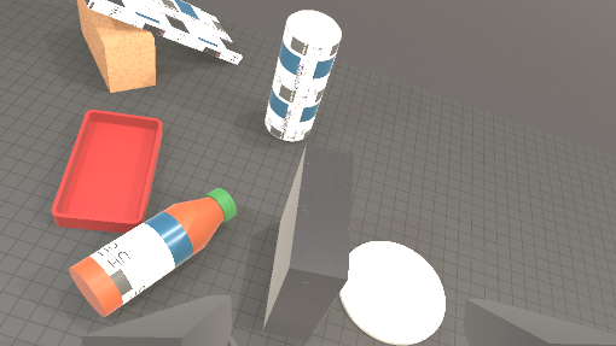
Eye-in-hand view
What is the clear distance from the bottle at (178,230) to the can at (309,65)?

Roughly 11.6 cm.

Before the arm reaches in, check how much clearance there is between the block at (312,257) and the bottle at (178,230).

Roughly 4.3 cm.

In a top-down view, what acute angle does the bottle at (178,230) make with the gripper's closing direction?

Roughly 49°.

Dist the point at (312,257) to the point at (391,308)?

Roughly 14.9 cm.

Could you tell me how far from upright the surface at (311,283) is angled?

Roughly 0°.

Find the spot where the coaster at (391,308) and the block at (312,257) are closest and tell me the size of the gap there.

Roughly 2.1 cm.

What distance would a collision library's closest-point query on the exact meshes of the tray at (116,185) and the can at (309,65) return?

Roughly 11.1 cm.

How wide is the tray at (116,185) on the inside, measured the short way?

Roughly 6.6 cm.

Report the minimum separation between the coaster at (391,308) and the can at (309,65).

Roughly 14.2 cm.

